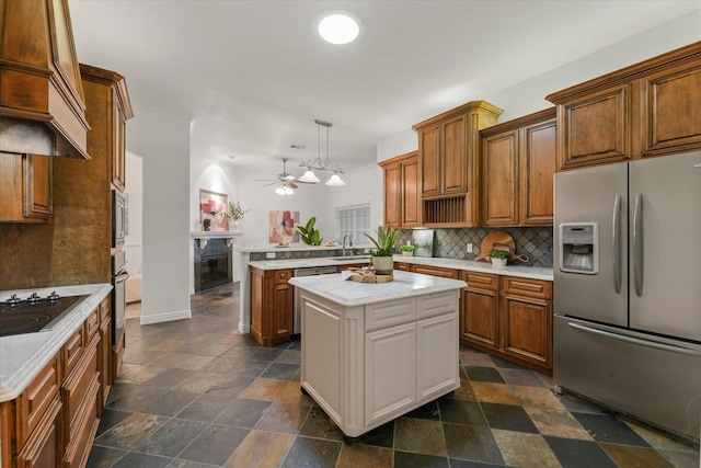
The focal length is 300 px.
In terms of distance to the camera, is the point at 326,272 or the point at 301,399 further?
the point at 326,272

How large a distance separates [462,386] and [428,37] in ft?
9.63

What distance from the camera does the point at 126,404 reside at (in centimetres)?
220

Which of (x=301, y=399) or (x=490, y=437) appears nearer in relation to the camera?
(x=490, y=437)

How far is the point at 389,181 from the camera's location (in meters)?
4.87

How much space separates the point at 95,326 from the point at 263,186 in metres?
6.70

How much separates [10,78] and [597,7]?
3.40 meters

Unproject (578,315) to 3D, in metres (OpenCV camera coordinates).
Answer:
(1.72, 0.61, 2.25)

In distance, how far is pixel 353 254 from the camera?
15.4 ft

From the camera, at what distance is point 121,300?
253 centimetres

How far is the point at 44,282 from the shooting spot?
1.96 metres

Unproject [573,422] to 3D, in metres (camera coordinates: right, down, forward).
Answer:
(1.50, 1.26, 2.01)

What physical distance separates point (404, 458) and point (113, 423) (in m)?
1.91

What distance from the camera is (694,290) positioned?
1761 millimetres

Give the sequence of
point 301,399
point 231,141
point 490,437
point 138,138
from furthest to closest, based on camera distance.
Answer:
1. point 231,141
2. point 138,138
3. point 301,399
4. point 490,437

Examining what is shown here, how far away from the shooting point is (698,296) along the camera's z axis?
1.75m

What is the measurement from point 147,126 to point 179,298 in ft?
7.82

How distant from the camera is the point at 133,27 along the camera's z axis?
95.0 inches

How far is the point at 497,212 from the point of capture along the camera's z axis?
11.0ft

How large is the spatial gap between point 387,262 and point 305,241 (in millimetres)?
5028

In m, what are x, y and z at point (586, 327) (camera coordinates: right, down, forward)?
(1.73, 0.68, 2.19)

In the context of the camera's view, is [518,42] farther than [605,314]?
Yes

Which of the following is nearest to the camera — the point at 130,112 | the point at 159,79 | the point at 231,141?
the point at 130,112
